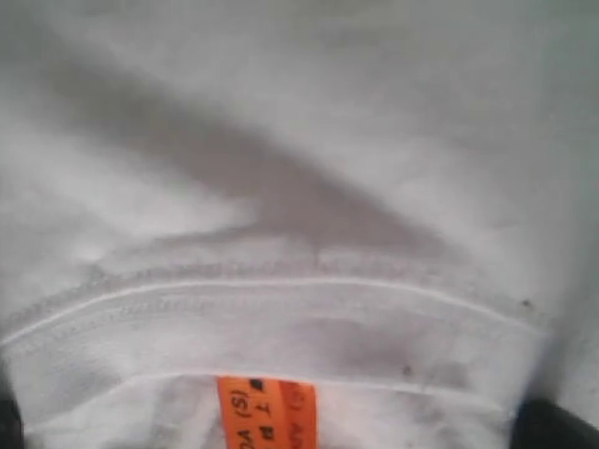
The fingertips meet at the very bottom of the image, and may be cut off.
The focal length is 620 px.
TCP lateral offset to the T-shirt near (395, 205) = 1.9 cm to the right.
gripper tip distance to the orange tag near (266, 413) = 1.5 cm.
